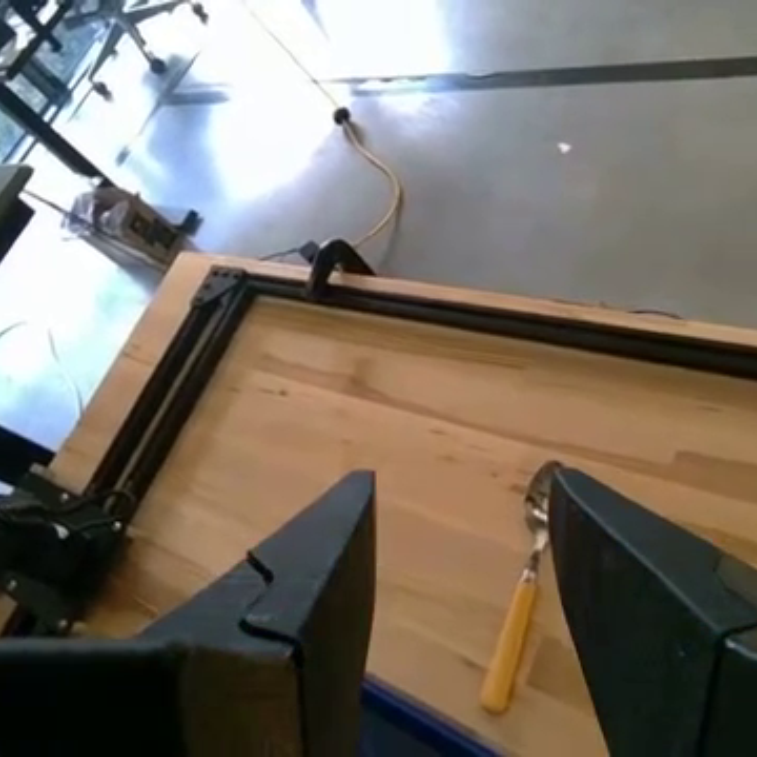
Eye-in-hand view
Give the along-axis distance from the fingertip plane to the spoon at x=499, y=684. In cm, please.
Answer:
Roughly 29.3cm ahead of the tips.
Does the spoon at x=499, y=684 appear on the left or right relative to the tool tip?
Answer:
Confirmed: right.
